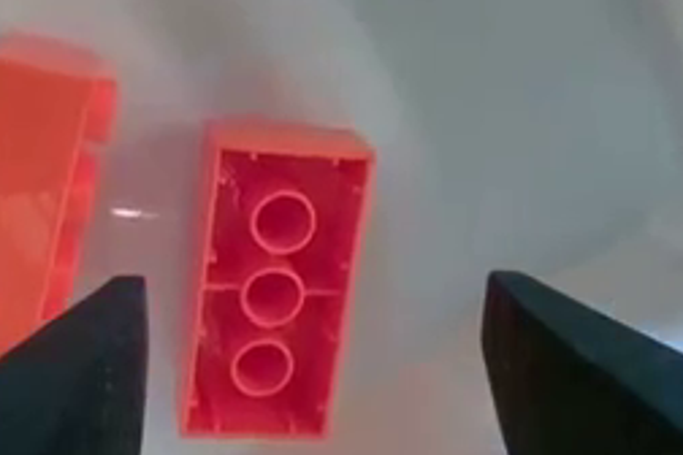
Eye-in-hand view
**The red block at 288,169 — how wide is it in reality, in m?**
roughly 0.031m

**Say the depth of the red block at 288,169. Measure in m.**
roughly 0.175m

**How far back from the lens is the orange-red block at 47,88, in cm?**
roughly 15.6cm

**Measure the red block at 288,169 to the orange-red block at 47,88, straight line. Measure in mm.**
roughly 50mm

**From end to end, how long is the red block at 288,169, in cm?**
roughly 6.6cm

